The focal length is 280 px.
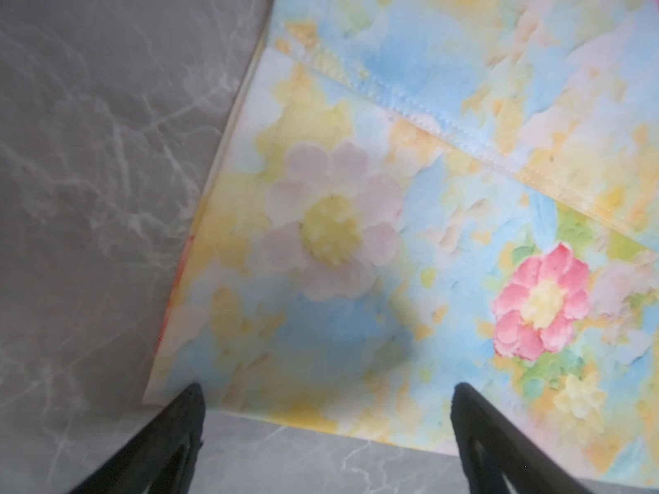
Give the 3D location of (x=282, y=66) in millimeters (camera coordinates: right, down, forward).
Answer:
(-14, -51, 83)

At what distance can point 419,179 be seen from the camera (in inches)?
3.81

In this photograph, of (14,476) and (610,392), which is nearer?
(14,476)

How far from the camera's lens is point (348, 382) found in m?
0.112

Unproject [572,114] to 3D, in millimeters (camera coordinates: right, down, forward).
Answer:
(89, -45, 99)

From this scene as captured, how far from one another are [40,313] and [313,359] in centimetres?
8.9

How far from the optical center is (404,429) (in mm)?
121

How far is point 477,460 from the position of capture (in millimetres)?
83

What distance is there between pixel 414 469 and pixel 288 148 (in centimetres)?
14.0

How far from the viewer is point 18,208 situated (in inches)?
3.19

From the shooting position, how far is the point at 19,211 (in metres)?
0.081

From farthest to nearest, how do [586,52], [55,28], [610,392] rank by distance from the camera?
1. [610,392]
2. [586,52]
3. [55,28]

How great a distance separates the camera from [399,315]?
0.108 m

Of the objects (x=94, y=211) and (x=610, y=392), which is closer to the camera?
(x=94, y=211)

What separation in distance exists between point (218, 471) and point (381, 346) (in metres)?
0.079

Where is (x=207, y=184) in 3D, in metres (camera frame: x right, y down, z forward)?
(-0.039, -0.019, 0.088)

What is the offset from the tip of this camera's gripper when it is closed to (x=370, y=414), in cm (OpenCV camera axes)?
(1.8, 1.6, 2.2)

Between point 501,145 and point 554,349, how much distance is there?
3.55 inches

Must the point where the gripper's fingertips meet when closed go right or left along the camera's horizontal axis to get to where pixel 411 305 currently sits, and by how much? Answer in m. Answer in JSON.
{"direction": "right", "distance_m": 0.032}

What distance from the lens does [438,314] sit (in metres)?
0.111

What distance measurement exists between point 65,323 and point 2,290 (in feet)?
0.062

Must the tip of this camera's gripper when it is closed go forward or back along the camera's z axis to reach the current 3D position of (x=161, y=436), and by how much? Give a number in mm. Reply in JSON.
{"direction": "back", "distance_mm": 24}

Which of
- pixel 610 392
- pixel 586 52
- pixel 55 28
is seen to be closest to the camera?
pixel 55 28

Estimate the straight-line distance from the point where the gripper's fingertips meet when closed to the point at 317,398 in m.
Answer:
0.018

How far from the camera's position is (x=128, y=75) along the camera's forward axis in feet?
0.257

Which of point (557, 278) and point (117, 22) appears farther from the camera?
point (557, 278)
